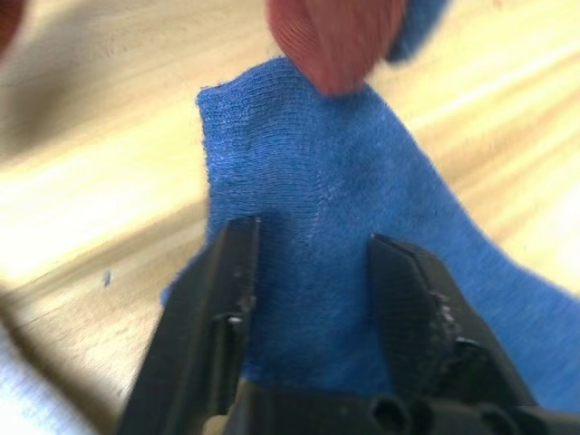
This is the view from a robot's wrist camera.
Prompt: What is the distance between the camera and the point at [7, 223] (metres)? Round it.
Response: 0.10

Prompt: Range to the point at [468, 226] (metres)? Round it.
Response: 0.12

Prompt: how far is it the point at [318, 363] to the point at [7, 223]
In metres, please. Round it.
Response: 0.10

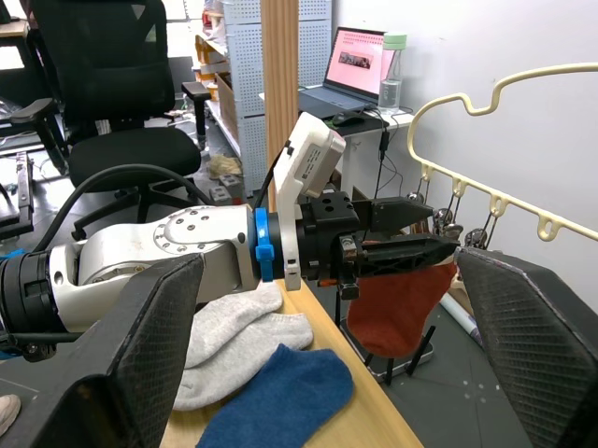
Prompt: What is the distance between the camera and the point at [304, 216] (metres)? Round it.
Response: 0.24

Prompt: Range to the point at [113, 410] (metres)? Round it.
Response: 0.06

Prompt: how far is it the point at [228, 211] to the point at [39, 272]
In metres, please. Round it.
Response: 0.12

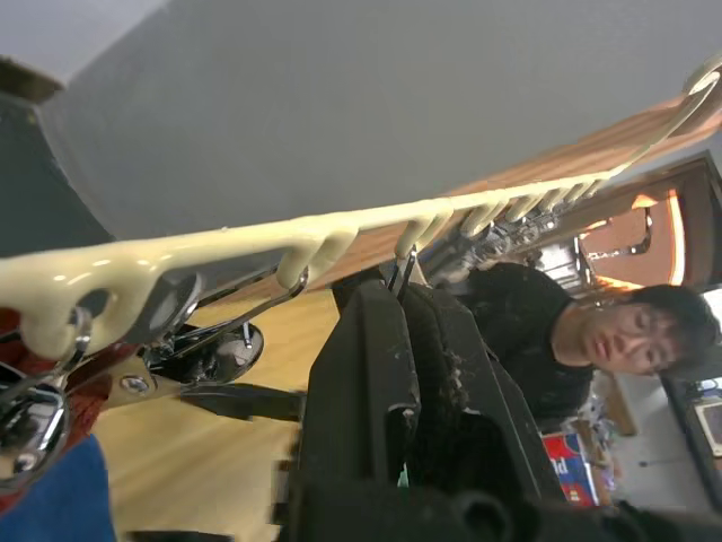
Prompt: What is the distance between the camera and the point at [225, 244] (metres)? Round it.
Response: 0.07

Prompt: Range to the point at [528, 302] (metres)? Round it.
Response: 1.07

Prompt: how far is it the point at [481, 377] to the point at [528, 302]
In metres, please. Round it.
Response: 1.07

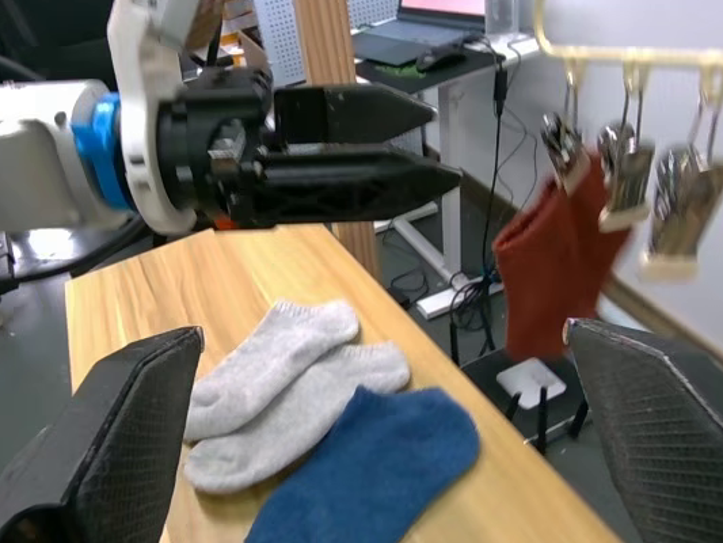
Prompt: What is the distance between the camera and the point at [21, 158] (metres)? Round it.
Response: 0.20

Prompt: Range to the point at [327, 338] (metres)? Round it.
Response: 0.47

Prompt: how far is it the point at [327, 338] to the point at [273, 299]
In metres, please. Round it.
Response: 0.11

